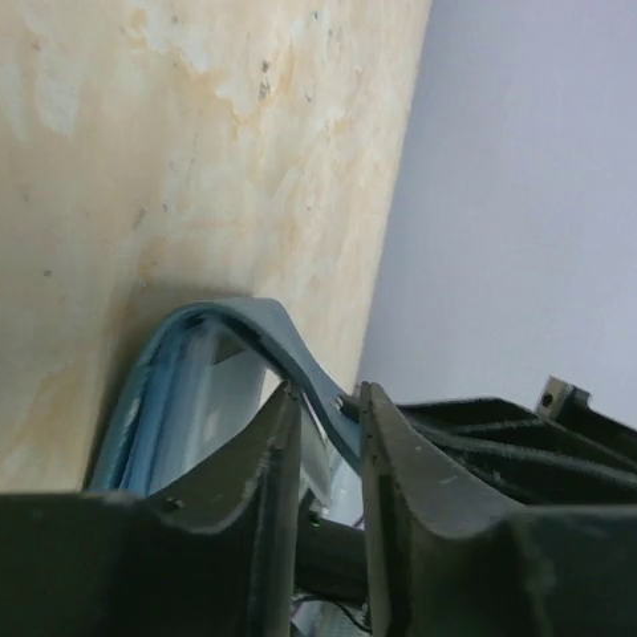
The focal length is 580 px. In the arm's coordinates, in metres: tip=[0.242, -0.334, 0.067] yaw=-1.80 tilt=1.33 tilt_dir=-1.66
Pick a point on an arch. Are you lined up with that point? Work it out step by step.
Arch: pixel (195, 385)
Where the gripper would land if lowered straight down: (140, 356)
Offset right in the picture ≈ 0.013 m
Offset up in the picture ≈ -0.025 m
Picture right, in the arm's axes = (cos(yaw), sin(yaw)) = (cos(-1.80), sin(-1.80)) = (-0.227, -0.974)
Picture up, in the arm's axes = (-sin(yaw), cos(yaw)) = (0.974, -0.227)
Move = offset right * picture right + offset up * picture up = 0.013 * (-0.227, -0.974) + (-0.025) * (0.974, -0.227) = (-0.027, -0.007) m
Target = tip + move = (0.242, -0.334) + (-0.027, -0.007) = (0.215, -0.341) m
Distance to move = sqrt((-0.027)^2 + (-0.007)^2) = 0.028 m
Lined up (within 0.02 m)? 0.028 >= 0.02, so no
